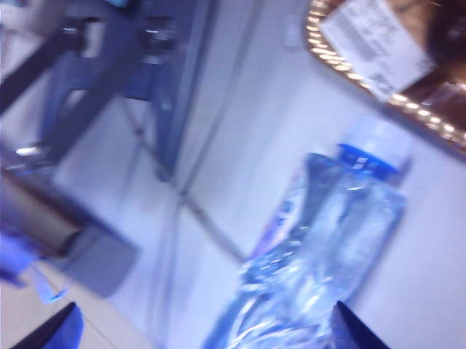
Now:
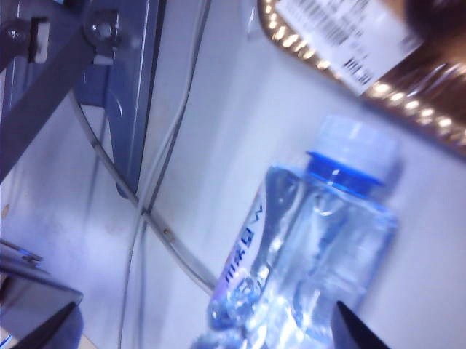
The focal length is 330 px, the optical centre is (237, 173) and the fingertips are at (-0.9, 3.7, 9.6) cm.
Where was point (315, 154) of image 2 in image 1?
[345, 145]
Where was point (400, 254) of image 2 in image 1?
[404, 236]
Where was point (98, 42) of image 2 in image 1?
[151, 44]
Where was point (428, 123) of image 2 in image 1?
[435, 128]
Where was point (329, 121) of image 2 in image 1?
[357, 120]
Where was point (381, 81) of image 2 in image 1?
[400, 92]
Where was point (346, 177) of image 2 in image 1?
[369, 165]
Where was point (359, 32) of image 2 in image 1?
[387, 53]
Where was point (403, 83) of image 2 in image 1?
[417, 96]
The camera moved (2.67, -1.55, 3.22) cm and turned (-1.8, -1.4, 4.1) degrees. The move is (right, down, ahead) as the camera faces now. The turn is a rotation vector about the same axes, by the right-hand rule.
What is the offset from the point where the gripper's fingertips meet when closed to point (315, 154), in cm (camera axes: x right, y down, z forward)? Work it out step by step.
In image 1: (345, 145)
Lens distortion: small
With the camera's turn undone = (345, 145) rotated by (1.8, 1.4, -4.1) degrees = (352, 126)
Parallax in x = 352 - 315 = 37 px
Pixels from centre = 352 - 237 = 115 px
Depth = (focal length * move right - pixels from centre * move ahead) / parallax = (330 * 2.67 - 115 * 3.22) / 37 = (881.1 - 370.3) / 37 = 510.8 / 37 = 13.8 cm
Right of the camera = (x - centre x) * depth / focal length = (315 - 237) * 13.8 / 330 = 3.3 cm
Down from the camera = (y - centre y) * depth / focal length = (154 - 173) * 13.8 / 330 = -0.8 cm
Offset = (right, down, depth) - fingertips = (3.3, -0.8, 13.8) - (-0.9, 3.7, 9.6) = (4.2, -4.5, 4.2) cm
If I closed now, would that point be between the fingertips? no
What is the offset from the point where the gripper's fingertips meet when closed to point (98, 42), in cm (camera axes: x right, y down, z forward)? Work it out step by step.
In image 1: (151, 44)
Lens distortion: small
With the camera's turn undone = (151, 44) rotated by (1.8, 1.4, -4.1) degrees = (149, 39)
Parallax in x = 149 - 98 = 51 px
Pixels from centre = 149 - 237 = -88 px
Depth = (focal length * move right - pixels from centre * move ahead) / parallax = (330 * 2.67 - (-88) * 3.22) / 51 = (881.1 - (-283.36)) / 51 = 1164.46 / 51 = 22.8 cm
Right of the camera ~ -9.4 cm
Down from the camera ~ -8.9 cm
Offset = (right, down, depth) - fingertips = (-9.4, -8.9, 22.8) - (-0.9, 3.7, 9.6) = (-8.5, -12.6, 13.2) cm
If I closed now, would that point be between the fingertips? no
